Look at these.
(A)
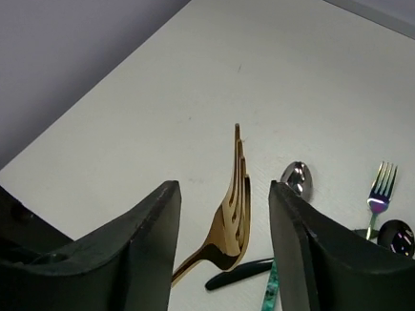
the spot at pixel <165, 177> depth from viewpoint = 53.8cm
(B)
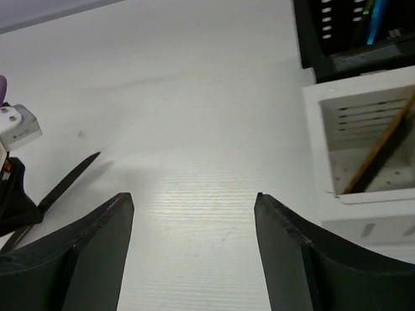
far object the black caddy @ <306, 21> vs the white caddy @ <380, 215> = The black caddy
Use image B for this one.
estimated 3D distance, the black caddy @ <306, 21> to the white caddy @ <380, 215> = 16.9cm
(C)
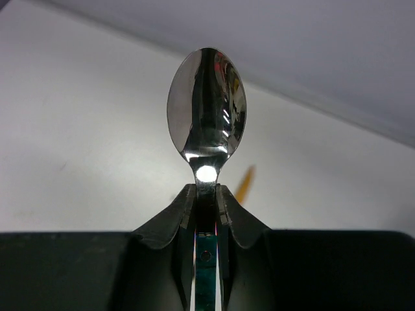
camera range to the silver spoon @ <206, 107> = 11.6cm
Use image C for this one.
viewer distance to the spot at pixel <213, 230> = 11.9cm
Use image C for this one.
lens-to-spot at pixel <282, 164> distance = 44.8cm
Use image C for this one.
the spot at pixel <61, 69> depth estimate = 48.3cm
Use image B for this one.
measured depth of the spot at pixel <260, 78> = 42.7cm
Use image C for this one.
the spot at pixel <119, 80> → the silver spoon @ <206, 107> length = 41.9cm
